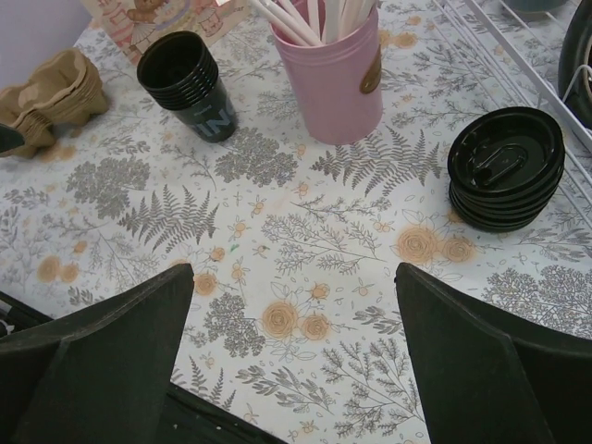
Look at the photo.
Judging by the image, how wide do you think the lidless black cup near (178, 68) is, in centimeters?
around 7.8 cm

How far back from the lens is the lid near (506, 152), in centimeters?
around 32.6 cm

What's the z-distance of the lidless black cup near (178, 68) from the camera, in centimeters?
around 46.8 cm

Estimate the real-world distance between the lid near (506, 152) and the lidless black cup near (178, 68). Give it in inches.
around 15.6 in

